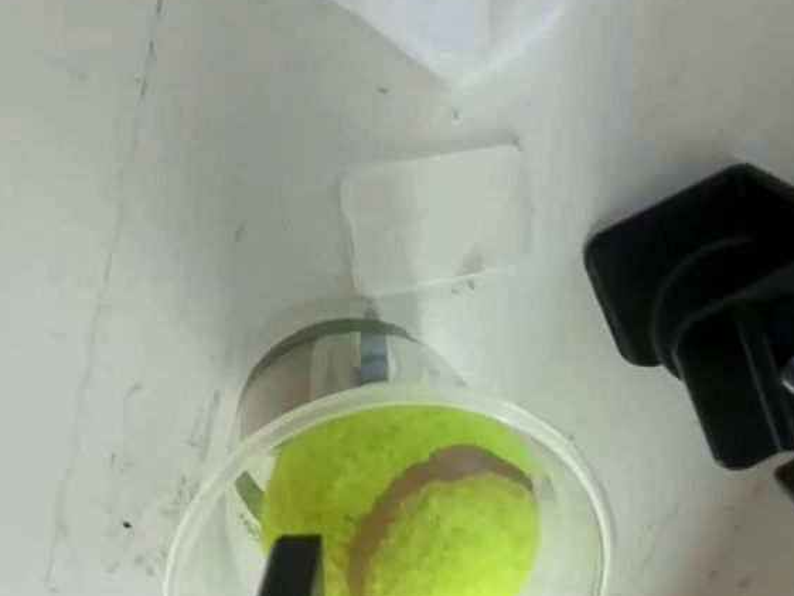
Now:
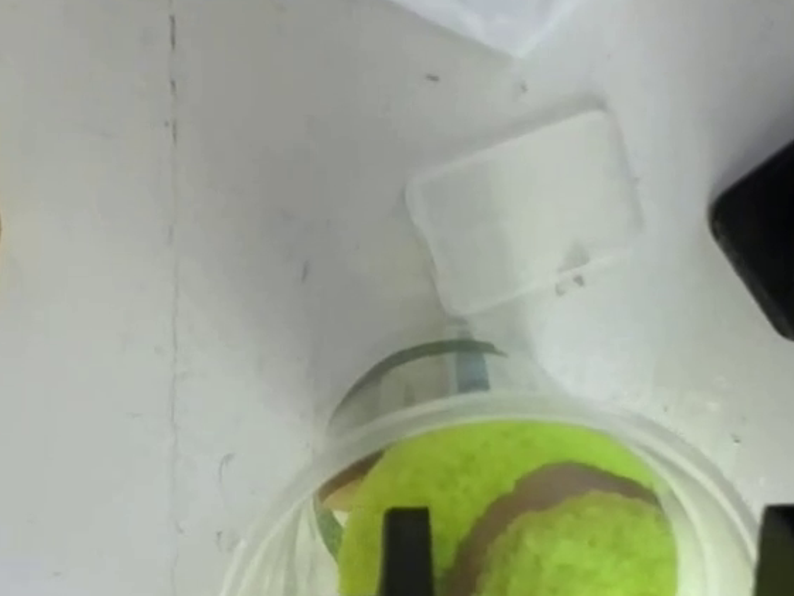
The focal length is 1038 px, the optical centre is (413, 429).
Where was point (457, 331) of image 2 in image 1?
[364, 310]
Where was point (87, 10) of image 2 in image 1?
out of view
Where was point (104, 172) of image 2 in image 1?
[71, 112]
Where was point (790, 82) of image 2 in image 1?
[668, 155]
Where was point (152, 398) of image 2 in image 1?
[75, 323]
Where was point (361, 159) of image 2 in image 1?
[308, 147]
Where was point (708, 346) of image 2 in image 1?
[564, 356]
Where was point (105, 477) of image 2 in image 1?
[15, 388]
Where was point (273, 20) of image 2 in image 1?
[254, 11]
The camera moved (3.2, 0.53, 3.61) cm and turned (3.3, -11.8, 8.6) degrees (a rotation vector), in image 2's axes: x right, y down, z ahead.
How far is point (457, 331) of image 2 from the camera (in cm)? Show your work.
Same point in image 1: (364, 310)
Lens distortion: small
With the camera's turn undone = (364, 310) rotated by (-3.3, 11.8, -8.6) degrees = (565, 362)
Parallax in x = 565 - 457 = 108 px
Pixels from centre = 565 - 413 = 152 px
Depth = (focal length × move right - pixels from centre × move ahead) / parallax = (1038 × 3.2 - 152 × 3.61) / 108 = (3321.6 - 548.72) / 108 = 2772.88 / 108 = 25.7 cm
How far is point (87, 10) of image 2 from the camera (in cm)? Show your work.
Same point in image 1: out of view, so can't triangulate
Depth by eye ≈ 23.0 cm
